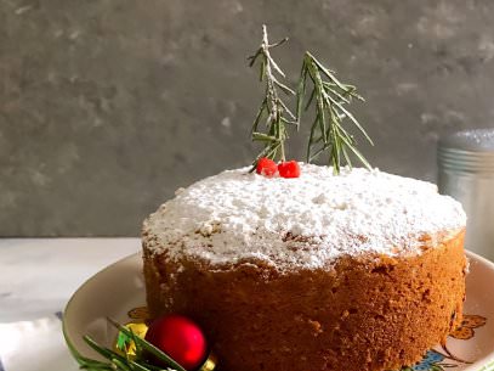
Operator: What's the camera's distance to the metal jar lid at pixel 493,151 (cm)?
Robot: The metal jar lid at pixel 493,151 sits about 93.0 centimetres away.
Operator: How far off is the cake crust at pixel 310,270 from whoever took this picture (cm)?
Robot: 61.1 centimetres.
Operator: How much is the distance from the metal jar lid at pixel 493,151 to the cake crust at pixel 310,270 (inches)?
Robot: 14.4 inches or so.
